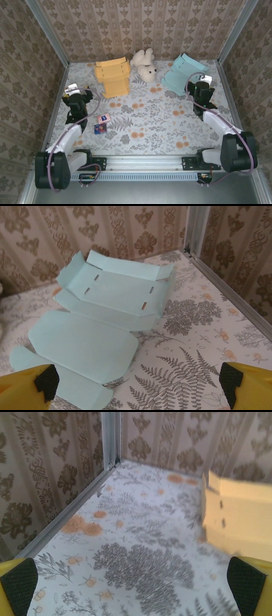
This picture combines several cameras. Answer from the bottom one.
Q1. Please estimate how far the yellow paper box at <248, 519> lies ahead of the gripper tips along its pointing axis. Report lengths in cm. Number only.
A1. 25.1

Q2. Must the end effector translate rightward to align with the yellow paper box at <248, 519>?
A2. yes

